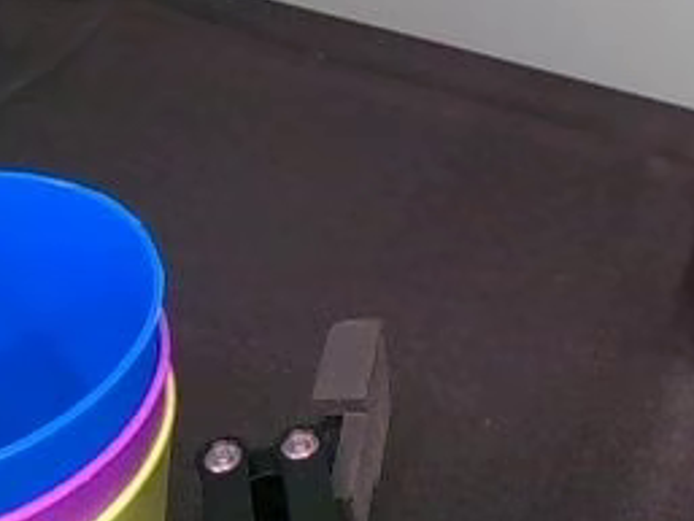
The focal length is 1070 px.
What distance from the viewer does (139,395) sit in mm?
160

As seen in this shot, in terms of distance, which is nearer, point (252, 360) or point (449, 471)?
point (449, 471)

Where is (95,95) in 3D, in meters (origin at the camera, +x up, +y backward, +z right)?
(0.059, -0.394, -0.087)

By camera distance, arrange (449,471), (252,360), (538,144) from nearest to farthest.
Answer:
1. (449,471)
2. (252,360)
3. (538,144)

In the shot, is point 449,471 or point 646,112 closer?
point 449,471

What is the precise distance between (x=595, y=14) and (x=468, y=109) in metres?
0.314

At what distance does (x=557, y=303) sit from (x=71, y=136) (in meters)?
0.175

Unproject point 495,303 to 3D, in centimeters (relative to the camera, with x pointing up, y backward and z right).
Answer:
(-1.3, -31.4, 4.4)

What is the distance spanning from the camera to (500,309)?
31.3 cm

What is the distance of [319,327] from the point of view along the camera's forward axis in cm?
30.8

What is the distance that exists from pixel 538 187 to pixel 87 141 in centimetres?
15.2

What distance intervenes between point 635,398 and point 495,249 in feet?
0.229

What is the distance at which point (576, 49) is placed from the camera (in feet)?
2.253

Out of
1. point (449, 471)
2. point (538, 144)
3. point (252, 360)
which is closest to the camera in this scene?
point (449, 471)

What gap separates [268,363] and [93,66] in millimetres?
167

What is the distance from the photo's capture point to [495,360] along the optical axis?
29.7cm

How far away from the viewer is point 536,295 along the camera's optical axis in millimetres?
317

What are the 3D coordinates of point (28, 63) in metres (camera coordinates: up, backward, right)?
(0.073, -0.410, -0.115)

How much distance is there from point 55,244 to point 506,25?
0.554 m

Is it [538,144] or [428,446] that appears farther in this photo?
[538,144]

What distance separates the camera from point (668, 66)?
66.2cm

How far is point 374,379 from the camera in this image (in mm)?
178

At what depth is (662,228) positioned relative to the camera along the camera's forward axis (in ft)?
1.117
